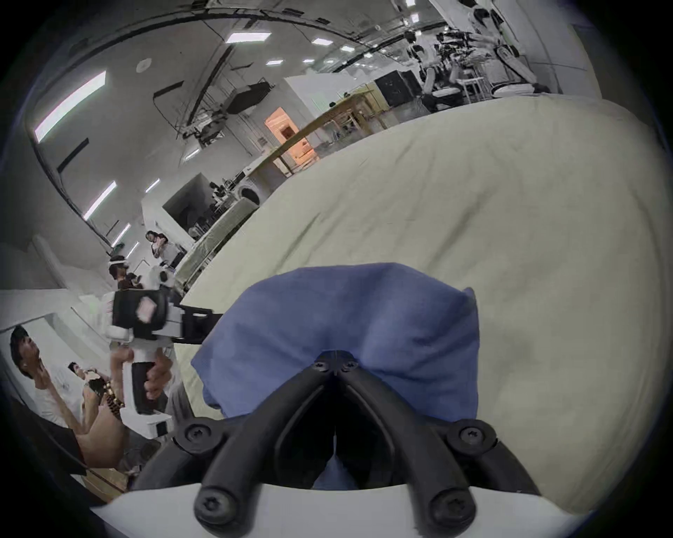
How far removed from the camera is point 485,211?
16.0cm

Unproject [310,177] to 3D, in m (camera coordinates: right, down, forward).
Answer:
(-0.114, -0.400, 0.805)

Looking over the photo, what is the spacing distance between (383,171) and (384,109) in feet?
26.081

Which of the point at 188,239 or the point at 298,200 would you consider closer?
the point at 298,200

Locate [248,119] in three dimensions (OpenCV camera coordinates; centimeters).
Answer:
(-353.4, -602.4, 597.7)

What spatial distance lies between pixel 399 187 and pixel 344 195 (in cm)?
13.8

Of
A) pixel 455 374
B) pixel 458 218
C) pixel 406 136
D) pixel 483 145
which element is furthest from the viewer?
pixel 406 136

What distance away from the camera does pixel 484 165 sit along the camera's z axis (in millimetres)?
205

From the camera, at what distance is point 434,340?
4.07 inches

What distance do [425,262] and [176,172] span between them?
8114mm

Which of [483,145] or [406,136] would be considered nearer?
[483,145]

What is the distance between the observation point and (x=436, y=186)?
23.5cm

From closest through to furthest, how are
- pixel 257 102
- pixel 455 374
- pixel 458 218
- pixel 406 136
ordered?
pixel 455 374
pixel 458 218
pixel 406 136
pixel 257 102

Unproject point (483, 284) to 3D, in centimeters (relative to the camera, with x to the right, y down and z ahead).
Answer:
(10.9, 1.1, 12.2)

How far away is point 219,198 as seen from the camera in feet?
16.853

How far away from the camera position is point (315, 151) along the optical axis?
656.7 cm

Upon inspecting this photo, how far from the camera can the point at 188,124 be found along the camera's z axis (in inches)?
150.51

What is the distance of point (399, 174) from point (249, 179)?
2658mm

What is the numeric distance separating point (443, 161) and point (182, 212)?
842.9 centimetres

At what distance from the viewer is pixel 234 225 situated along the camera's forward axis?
1.840 meters

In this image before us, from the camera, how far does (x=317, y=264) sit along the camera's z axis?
267 mm

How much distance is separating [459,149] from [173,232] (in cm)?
748.5

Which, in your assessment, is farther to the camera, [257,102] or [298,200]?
[257,102]
